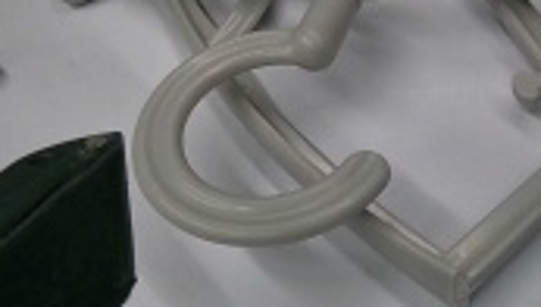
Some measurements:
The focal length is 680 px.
Range to the surface at (x=536, y=267)?
approx. 15.1 cm

Estimate how far from the lens the surface at (x=480, y=205) is.
approx. 16.4 cm

How far off is the surface at (x=536, y=267) from the surface at (x=276, y=101)?
approx. 8.7 cm

Is the surface at (x=142, y=61) nearer to the camera than the surface at (x=483, y=42), or the other way round?
the surface at (x=483, y=42)

Please give distance of the surface at (x=142, y=61) from the surface at (x=436, y=170).
approx. 10.3 cm

